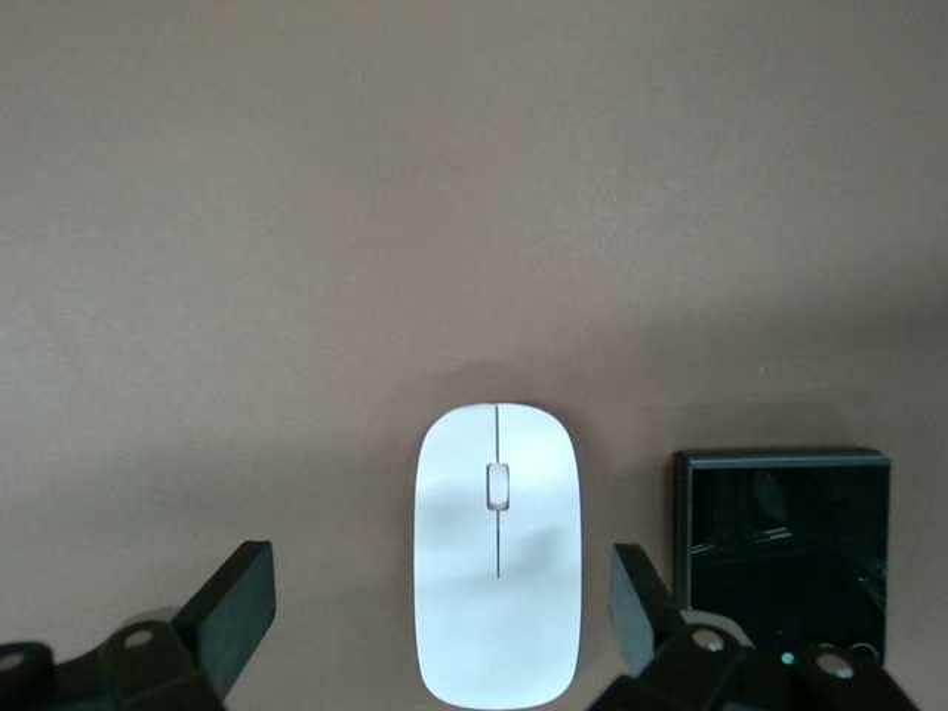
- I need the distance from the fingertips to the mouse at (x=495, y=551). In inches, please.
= 1.1
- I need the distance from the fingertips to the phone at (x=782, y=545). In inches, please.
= 4.8
